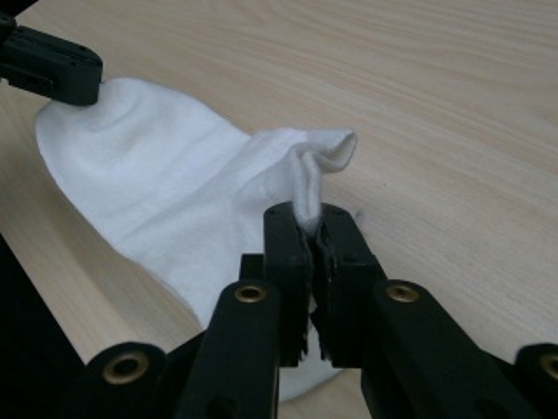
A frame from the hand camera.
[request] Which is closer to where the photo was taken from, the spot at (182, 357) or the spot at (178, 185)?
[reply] The spot at (182, 357) is in front.
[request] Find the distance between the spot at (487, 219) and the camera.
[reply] Around 17.5 cm.
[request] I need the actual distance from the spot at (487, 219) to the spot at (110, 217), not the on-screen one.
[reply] I'd say 17.1 cm.
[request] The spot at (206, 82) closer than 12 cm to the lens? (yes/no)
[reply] no
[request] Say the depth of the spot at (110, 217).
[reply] Around 16.8 cm.
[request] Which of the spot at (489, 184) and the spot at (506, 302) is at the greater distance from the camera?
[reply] The spot at (489, 184), by depth.
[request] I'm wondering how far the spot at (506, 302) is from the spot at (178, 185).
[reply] About 14.6 cm.
